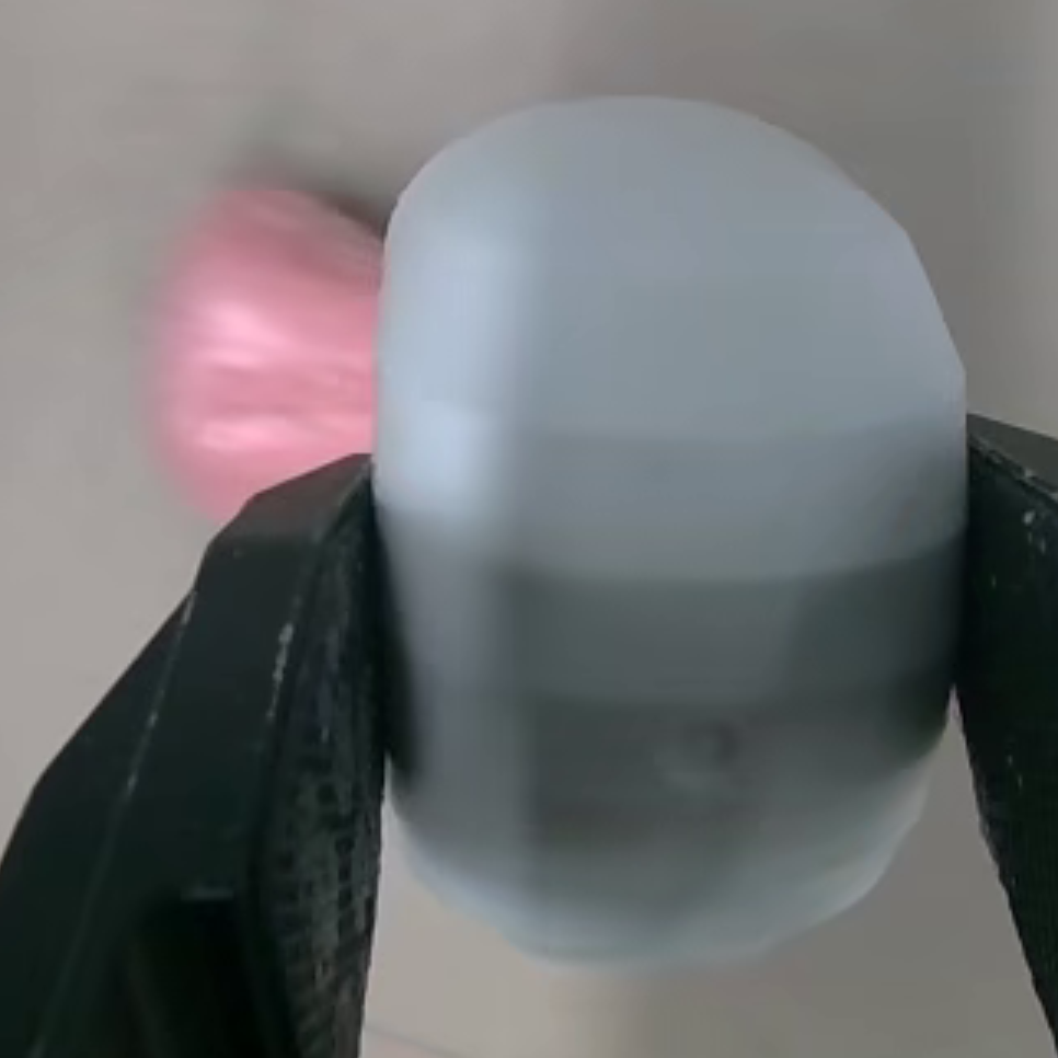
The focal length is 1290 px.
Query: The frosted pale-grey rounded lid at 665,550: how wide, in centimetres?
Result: I'd put it at 3.8 cm.
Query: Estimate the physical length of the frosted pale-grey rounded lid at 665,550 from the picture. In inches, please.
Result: Best guess, 2.3 in.
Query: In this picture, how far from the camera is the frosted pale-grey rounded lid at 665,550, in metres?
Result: The depth is 0.077 m.
